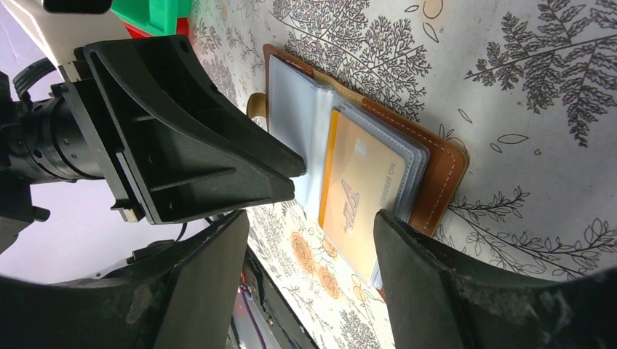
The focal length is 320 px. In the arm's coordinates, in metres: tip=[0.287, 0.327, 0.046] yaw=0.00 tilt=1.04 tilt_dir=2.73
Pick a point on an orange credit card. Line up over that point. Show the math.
Orange credit card: at (360, 189)
Where the gripper would land: (359, 197)
Offset right in the picture ≈ 0.000 m
Offset up in the picture ≈ 0.004 m
Picture right, in the arm's axes = (cos(yaw), sin(yaw)) = (cos(0.00), sin(0.00)) = (1.000, 0.000)
Picture up, in the arm's axes = (-sin(yaw), cos(yaw)) = (0.000, 1.000)
Move = offset right × picture right + offset up × picture up = 0.000 × (1.000, 0.000) + 0.004 × (0.000, 1.000) = (0.000, 0.004) m
Target = tip + move = (0.287, 0.327) + (0.000, 0.004) = (0.287, 0.331) m
Length of the move = √(0.000² + 0.004²) = 0.004 m
Lined up before the move (within 0.02 m)? 0.004 < 0.02, so yes
